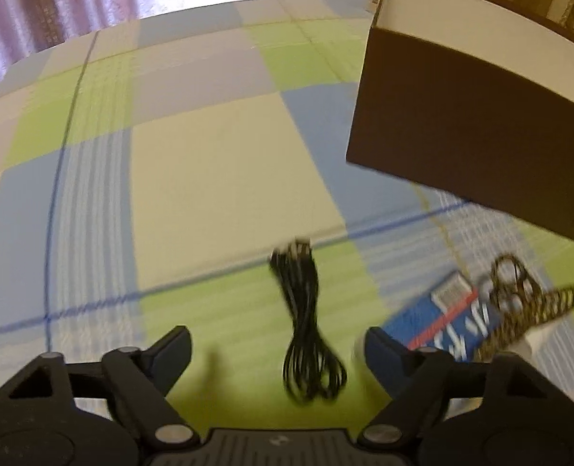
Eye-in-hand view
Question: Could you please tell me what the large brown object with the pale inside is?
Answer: A box

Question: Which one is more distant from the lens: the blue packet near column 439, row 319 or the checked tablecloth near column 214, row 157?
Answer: The checked tablecloth sits farther back.

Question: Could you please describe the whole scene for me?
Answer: A table covered with a checked cloth in pale blue, green and cream holds a few items, including a slim black object near the middle. A brown box with a pale interior is at the upper right, with some small items below it, one of them blue. Dark gripper parts are visible along the bottom edge.

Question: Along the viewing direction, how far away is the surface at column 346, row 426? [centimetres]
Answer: Estimated at 17.4 cm.

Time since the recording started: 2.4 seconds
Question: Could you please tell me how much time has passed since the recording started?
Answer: 2.4 seconds have passed since the recording started.

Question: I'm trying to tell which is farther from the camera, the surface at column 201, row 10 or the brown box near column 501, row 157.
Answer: The surface at column 201, row 10 is the more distant one.

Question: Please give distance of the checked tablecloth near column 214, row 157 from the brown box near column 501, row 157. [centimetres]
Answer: roughly 22.3 cm

